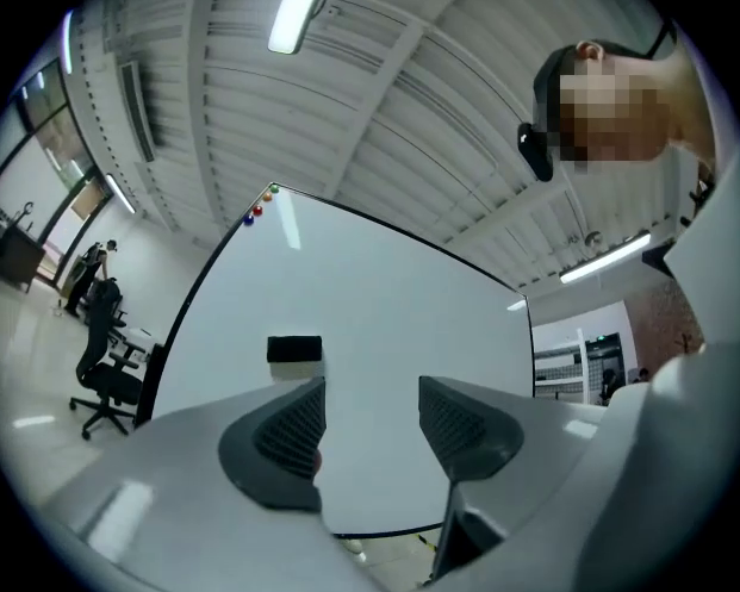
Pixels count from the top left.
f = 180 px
What's the camera depth reading for pixel (466, 269) in inches? Answer in a sentence.
As far as I can tell, pixel (466, 269) is 25.2 in from the camera.
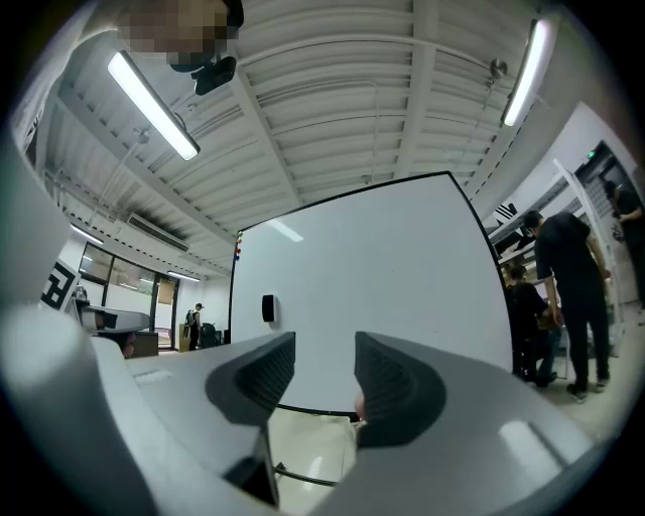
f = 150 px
What's the camera depth reading for pixel (410, 224) in inches? Answer in a sentence.
As far as I can tell, pixel (410, 224) is 21.3 in from the camera.
